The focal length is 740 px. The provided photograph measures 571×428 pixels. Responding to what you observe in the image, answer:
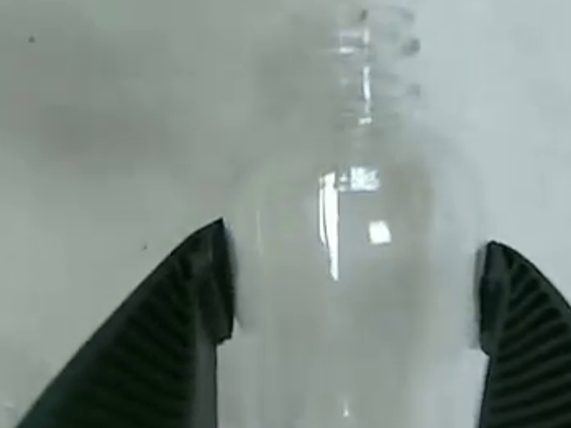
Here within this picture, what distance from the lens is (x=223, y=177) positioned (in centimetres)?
15.3

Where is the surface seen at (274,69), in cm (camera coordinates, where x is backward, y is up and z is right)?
(-14.3, 2.8, -0.2)

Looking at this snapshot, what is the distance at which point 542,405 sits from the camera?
0.308 ft

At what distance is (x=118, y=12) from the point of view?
142mm

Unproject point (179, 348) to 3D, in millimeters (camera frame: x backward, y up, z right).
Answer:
(-109, -19, -15)

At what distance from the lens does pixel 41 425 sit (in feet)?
0.308

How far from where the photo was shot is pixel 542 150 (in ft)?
0.465

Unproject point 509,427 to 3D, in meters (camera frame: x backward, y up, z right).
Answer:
(-0.092, -0.027, 0.028)

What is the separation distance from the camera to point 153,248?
6.49 inches

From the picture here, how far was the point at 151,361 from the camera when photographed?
0.105 meters

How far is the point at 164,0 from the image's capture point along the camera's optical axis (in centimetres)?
14.0

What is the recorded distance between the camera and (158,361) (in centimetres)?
10.5
